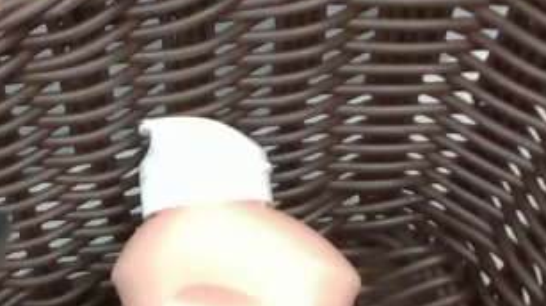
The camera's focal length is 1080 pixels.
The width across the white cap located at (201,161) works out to 0.03 meters.
